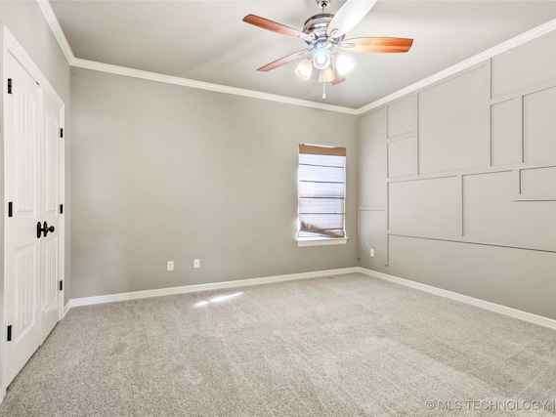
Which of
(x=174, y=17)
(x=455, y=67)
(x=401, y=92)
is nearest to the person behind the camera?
(x=174, y=17)

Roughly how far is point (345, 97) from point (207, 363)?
3998 mm

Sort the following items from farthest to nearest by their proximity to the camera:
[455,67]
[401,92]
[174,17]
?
[401,92] → [455,67] → [174,17]

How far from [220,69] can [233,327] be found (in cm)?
297

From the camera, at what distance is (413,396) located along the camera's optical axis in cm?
173

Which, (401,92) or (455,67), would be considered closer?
(455,67)

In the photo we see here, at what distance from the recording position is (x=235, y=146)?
4.23m

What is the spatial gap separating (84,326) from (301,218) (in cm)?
301

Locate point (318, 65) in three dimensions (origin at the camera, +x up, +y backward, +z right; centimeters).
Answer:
(121, -249, 34)

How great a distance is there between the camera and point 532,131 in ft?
9.10

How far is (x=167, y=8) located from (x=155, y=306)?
9.80ft

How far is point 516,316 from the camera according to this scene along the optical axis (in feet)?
9.55

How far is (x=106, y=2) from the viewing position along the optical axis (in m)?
2.52

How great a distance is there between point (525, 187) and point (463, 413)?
2.34m

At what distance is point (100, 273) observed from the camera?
3565 mm

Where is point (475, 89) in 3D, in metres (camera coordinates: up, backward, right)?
(1.37, -3.29, 2.27)

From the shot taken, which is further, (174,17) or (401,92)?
(401,92)

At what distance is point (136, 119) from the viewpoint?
147 inches

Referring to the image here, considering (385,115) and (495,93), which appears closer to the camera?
(495,93)

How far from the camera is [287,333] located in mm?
2660

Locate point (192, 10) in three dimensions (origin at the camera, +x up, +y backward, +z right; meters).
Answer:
(1.70, -2.58, -0.73)

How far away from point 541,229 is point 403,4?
2.42m

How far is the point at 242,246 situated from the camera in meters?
4.28
